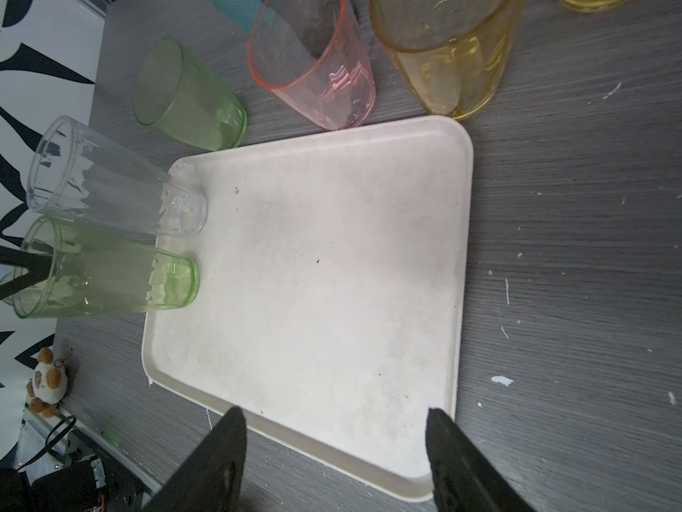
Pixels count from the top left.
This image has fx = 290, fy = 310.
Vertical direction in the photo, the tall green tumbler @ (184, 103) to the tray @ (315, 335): down.
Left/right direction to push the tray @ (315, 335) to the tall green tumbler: left.
